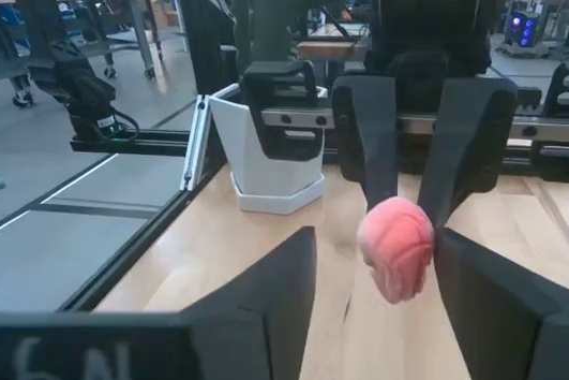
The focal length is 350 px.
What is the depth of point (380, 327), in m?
0.298
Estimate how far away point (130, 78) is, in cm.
389.9
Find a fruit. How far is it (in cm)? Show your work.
Location: (397, 247)
Opposite edges: (378, 203), (421, 290)
Apparent size = sqrt((421 - 378)^2 + (290 - 203)^2) = 97 px
Real size: about 3.0 cm
Depth = focal length * real size / apparent size = 350 * 3.0 / 97 = 10.8 cm
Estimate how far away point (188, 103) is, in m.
3.226
